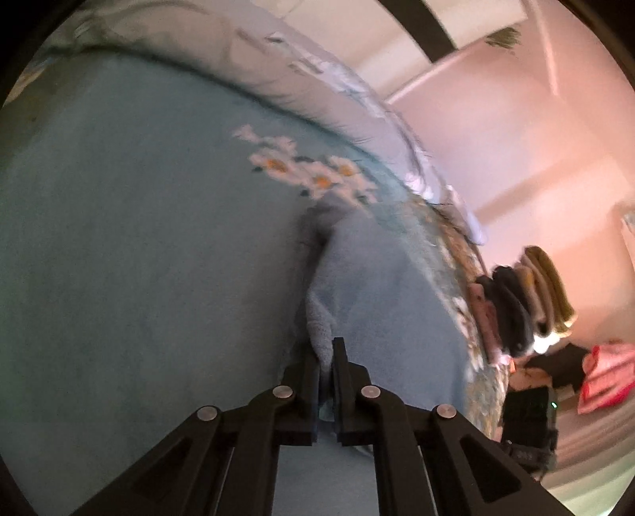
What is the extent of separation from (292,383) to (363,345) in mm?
69

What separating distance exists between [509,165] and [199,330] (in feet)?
9.099

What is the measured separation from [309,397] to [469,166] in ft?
9.193

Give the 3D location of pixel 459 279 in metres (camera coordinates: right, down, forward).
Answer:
(0.325, 0.004, 0.509)

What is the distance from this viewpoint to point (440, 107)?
2.245 meters

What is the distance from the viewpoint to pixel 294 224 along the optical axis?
193 millimetres

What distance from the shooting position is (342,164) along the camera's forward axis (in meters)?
0.314

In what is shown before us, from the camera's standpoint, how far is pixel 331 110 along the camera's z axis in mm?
303

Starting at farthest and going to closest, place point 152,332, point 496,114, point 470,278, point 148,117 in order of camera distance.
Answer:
point 496,114 > point 470,278 > point 148,117 > point 152,332

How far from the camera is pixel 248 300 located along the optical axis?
0.135m

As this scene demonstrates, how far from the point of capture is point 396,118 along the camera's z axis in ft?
3.323

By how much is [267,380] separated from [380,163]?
1.447 ft

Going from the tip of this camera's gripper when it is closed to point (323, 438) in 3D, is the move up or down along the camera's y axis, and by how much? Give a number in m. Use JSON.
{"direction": "down", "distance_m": 0.065}

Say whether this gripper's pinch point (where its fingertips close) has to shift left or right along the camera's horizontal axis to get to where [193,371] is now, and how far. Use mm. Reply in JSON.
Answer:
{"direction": "left", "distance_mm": 60}

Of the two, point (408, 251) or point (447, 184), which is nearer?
point (408, 251)

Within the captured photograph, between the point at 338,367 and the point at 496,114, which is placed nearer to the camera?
the point at 338,367

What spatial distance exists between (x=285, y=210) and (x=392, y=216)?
215 mm

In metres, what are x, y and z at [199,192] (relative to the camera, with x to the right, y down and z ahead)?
(-0.081, -0.057, 0.140)

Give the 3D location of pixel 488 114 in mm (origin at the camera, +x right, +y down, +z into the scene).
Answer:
(1896, -1853, 1791)

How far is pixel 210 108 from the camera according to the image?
176 millimetres

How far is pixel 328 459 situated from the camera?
0.121 meters

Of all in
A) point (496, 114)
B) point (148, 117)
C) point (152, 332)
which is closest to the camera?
point (152, 332)

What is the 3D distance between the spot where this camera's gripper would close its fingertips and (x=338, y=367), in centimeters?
4.0

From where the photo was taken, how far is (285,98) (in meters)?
0.250

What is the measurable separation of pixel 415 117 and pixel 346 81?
2988 millimetres

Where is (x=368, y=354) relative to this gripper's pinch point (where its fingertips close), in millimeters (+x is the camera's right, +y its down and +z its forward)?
(29, 12, 12)

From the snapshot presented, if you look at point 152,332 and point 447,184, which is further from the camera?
point 447,184
